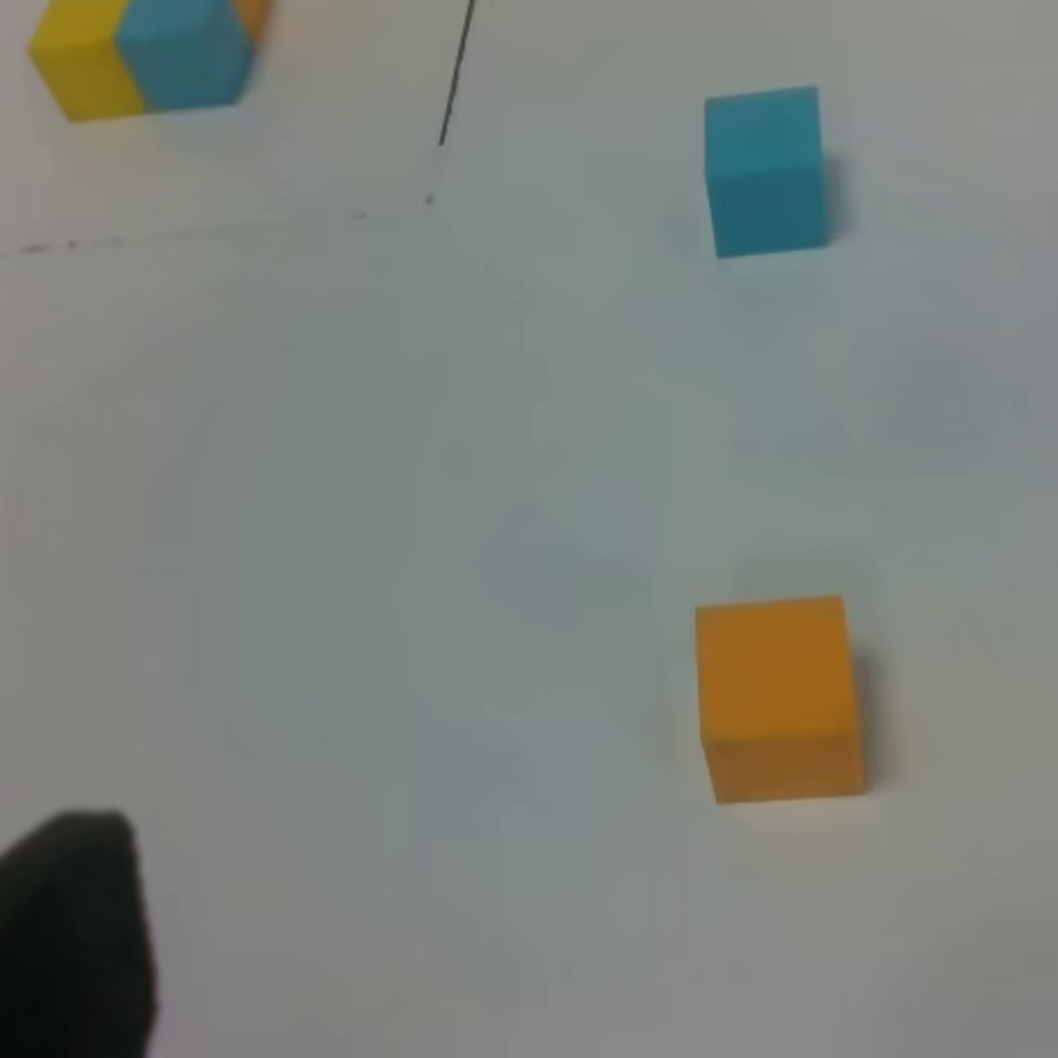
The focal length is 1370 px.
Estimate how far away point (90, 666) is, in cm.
44.5
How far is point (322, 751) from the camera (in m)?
0.41
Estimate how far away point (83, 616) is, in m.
0.46
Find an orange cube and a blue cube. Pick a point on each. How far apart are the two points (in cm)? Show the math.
Orange cube: at (780, 694), depth ≈ 35.4 cm
Blue cube: at (764, 169), depth ≈ 46.8 cm
Gap across the image ≈ 16.4 cm
Depth gap = 46.8 - 35.4 = 11.4 cm
Distance = √(gap across the image² + depth gap²) = √(16.4² + 11.4²) = 20.0 cm
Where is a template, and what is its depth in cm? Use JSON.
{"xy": [151, 39], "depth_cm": 59.5}
